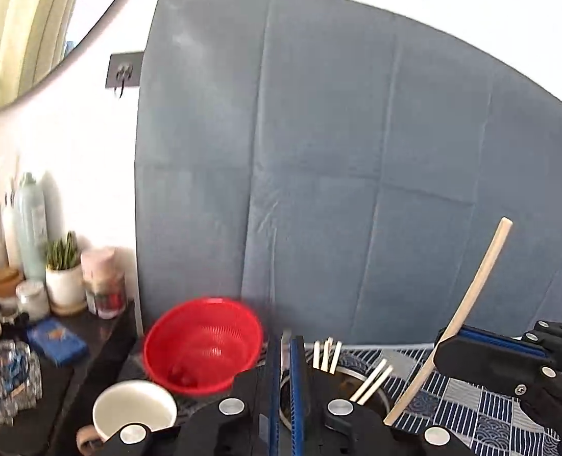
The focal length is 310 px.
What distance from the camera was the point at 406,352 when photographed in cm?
55.0

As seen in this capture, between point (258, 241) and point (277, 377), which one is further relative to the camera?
point (258, 241)

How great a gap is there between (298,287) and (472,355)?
423mm

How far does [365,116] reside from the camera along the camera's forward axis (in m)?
0.452

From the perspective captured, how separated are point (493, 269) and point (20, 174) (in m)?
0.910

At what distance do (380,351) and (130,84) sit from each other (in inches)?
25.33

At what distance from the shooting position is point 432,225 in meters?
0.504

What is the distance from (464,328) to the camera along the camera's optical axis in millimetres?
110

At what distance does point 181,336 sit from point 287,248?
223 millimetres

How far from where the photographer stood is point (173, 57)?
0.403 metres

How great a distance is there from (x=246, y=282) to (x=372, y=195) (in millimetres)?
247

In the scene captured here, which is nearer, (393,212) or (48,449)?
(48,449)

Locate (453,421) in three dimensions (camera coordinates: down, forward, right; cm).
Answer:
(29.6, 37.1, 27.5)

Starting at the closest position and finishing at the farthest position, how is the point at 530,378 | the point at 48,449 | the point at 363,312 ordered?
the point at 530,378 → the point at 48,449 → the point at 363,312

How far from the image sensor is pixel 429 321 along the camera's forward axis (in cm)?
56.0

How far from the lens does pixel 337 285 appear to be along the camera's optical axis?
20.42 inches

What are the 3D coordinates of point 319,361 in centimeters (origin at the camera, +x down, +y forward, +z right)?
(12.1, 26.7, 3.6)

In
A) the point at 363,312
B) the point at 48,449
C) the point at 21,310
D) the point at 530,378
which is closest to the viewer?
the point at 530,378

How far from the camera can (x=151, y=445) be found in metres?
0.057

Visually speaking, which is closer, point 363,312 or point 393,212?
point 393,212

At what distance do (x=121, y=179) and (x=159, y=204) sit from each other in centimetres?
7.7

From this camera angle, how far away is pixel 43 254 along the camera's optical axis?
414mm

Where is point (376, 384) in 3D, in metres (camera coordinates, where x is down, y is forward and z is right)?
(0.136, 0.243, 0.085)
